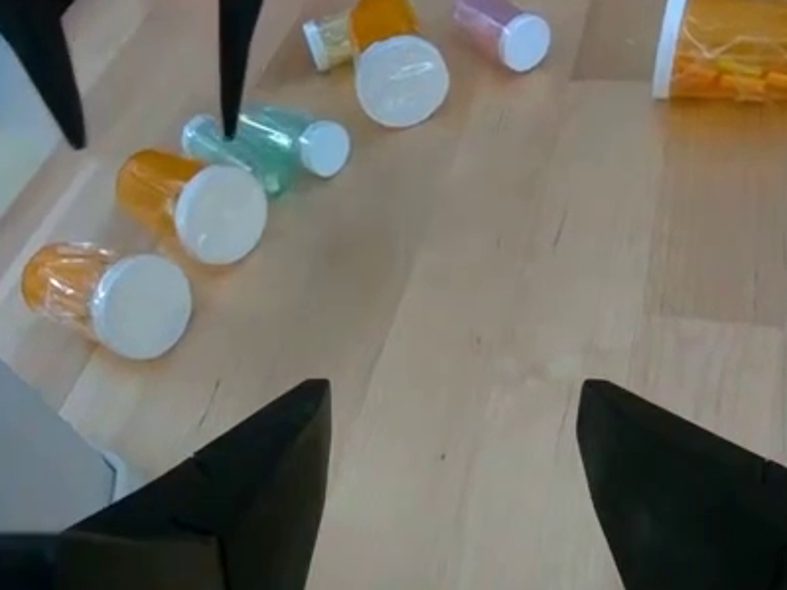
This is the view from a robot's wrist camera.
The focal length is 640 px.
What is the Euclidean distance between the white cap near (141, 300) and the pink bottle near (509, 32)?
A. 0.220 metres B. 0.145 metres
-> A
I'm about to grab the white cap near (141, 300). How wide is it?
A. 0.129 metres B. 0.074 metres C. 0.043 metres D. 0.224 metres
-> C
Compute the depth of the small orange bottle near (754, 46) in camera coordinates.
A. 0.512 metres B. 0.260 metres
-> B
Distance of the pink bottle near (509, 32) from the lens?
A. 0.130 metres B. 0.502 metres C. 0.204 metres D. 0.320 metres
-> D
In the real world, how wide is the pink bottle near (509, 32)? [m]
-> 0.025 metres
